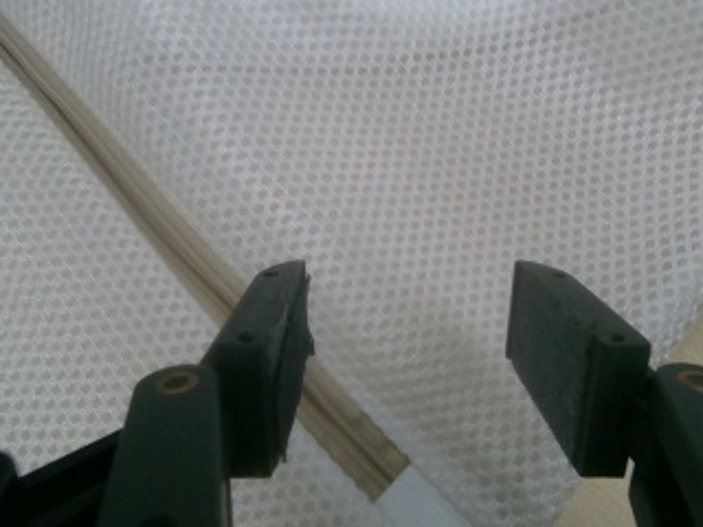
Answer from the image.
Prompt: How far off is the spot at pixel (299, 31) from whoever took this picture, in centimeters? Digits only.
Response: 18.1

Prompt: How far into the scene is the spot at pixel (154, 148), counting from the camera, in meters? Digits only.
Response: 0.172

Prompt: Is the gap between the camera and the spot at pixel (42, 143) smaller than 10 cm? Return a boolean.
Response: False

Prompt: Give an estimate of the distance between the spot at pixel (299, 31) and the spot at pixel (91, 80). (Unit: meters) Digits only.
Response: 0.082

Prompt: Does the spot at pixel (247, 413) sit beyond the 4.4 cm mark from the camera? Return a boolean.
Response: True

